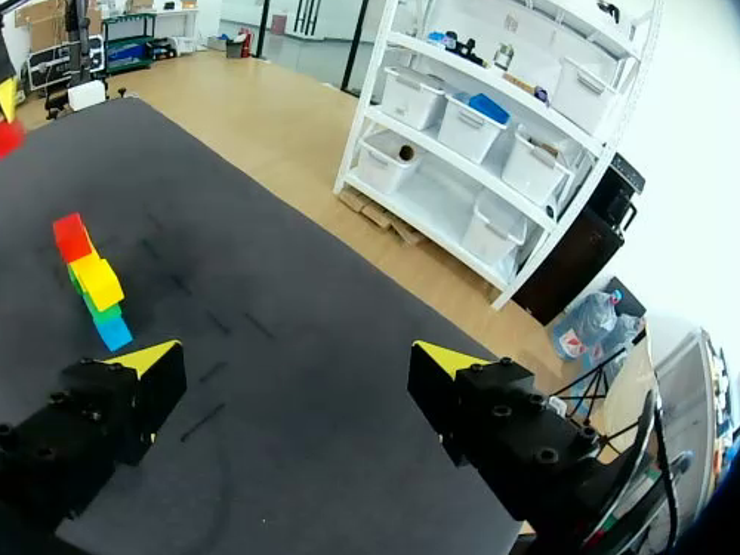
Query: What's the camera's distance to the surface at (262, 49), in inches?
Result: 116.7
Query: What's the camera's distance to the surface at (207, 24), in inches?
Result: 100.5
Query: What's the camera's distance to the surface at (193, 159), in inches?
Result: 18.3
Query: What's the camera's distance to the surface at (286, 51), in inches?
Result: 114.4
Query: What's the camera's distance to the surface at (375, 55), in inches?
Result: 46.0
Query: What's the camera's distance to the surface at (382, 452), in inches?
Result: 11.2
